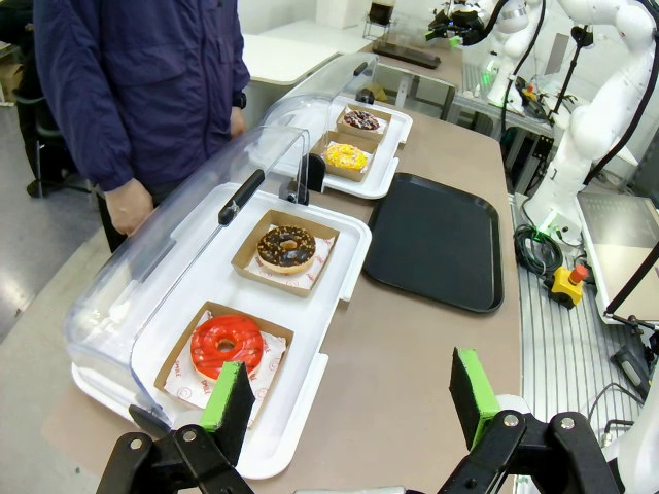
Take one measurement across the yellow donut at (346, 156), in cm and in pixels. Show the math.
True size ~ 9.2 cm
Opposite edges: (324, 152), (366, 159)
Size in pixels = sqrt((366 - 324)**2 + (159 - 152)**2) = 43 px
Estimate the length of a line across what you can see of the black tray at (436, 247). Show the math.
True size ~ 26.9 cm
Opposite edges: (369, 220), (500, 261)
Size in pixels = sqrt((500 - 369)**2 + (261 - 220)**2) = 137 px
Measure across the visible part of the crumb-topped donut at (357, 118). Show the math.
True size ~ 9.1 cm
Opposite edges: (345, 115), (379, 124)
Size in pixels = sqrt((379 - 345)**2 + (124 - 115)**2) = 35 px
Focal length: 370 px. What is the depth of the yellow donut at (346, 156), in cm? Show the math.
Distance = focal length * true size / size in pixels = 370 * 9.2 / 43 = 79.2 cm
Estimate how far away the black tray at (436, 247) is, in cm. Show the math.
Distance = focal length * true size / size in pixels = 370 * 26.9 / 137 = 72.6 cm
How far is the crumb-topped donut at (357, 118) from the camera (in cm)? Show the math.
Distance = focal length * true size / size in pixels = 370 * 9.1 / 35 = 96.2 cm
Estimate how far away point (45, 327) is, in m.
1.268
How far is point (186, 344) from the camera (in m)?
0.461
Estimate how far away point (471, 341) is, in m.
0.547
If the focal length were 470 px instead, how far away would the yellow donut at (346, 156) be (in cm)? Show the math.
Distance = focal length * true size / size in pixels = 470 * 9.2 / 43 = 100.6 cm
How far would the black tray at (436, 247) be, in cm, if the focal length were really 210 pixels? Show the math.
Distance = focal length * true size / size in pixels = 210 * 26.9 / 137 = 41.2 cm
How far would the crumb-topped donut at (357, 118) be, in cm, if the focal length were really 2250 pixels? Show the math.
Distance = focal length * true size / size in pixels = 2250 * 9.1 / 35 = 585.0 cm
